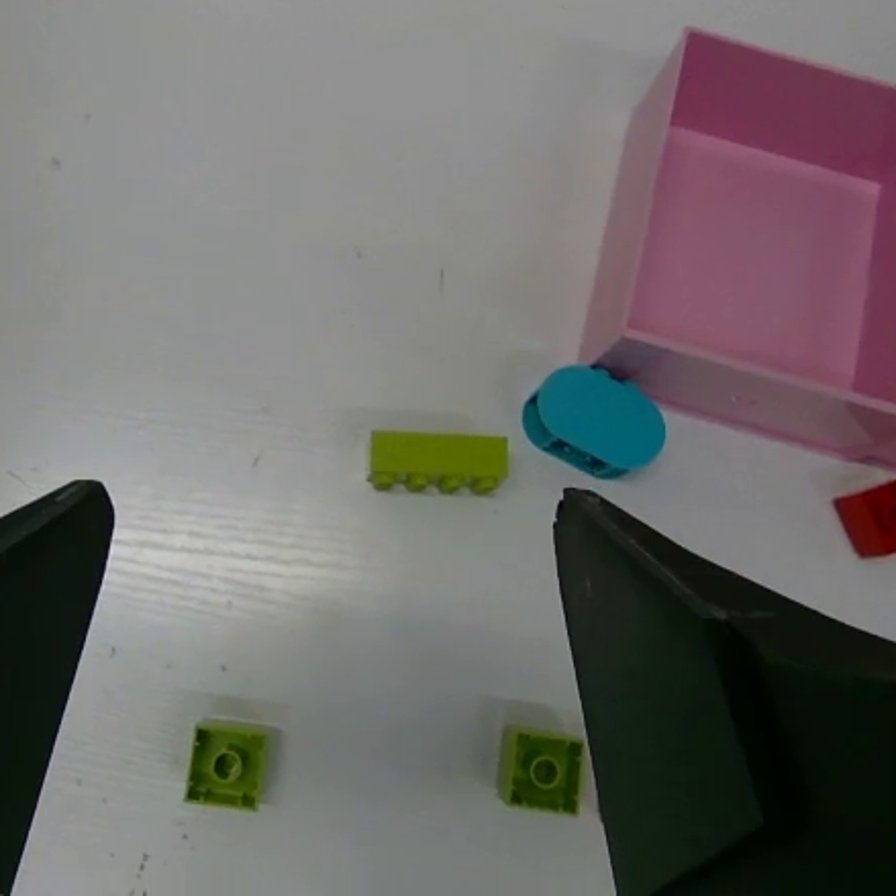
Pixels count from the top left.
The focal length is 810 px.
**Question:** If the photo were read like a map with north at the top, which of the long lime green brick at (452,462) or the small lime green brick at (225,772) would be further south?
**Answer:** the small lime green brick

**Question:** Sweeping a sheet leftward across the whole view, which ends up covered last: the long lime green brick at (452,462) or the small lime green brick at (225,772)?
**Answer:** the small lime green brick

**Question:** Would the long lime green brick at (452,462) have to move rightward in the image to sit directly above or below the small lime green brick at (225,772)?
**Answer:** no

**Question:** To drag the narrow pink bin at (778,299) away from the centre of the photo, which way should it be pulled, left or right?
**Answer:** right

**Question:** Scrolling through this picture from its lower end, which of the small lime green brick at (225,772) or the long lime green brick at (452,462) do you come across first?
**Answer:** the small lime green brick

